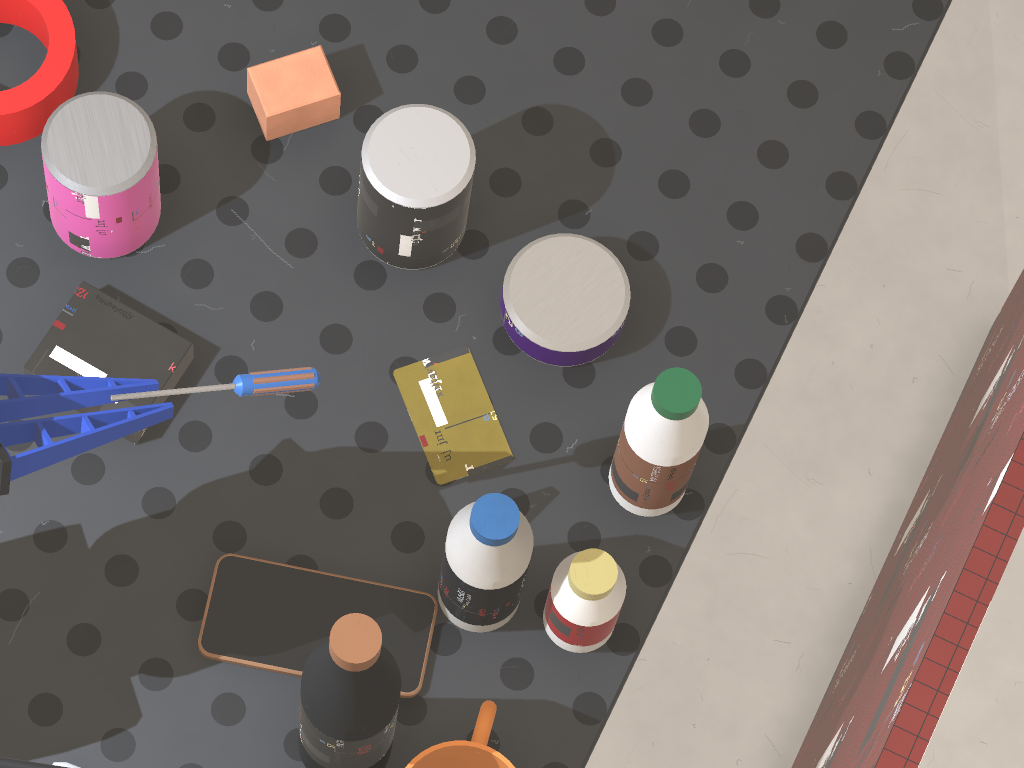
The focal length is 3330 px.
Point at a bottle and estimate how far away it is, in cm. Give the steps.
Pixel: (485, 563)
Edge pixels: (443, 554), (527, 570)
Size in pixels = √((527 - 443)² + (570 - 554)²) = 86 px
Real size ≈ 5.3 cm
Distance = focal length × real size / size in pixels = 3330 × 5.3 / 86 = 205.2 cm
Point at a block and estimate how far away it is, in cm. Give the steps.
Pixel: (293, 92)
Edge pixels: (252, 105), (334, 79)
Size in pixels = √((334 - 252)² + (105 - 79)²) = 86 px
Real size ≈ 5.8 cm
Distance = focal length × real size / size in pixels = 3330 × 5.8 / 86 = 224.6 cm
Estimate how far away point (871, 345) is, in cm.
295.9
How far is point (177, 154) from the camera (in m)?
2.256
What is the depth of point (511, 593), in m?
2.090
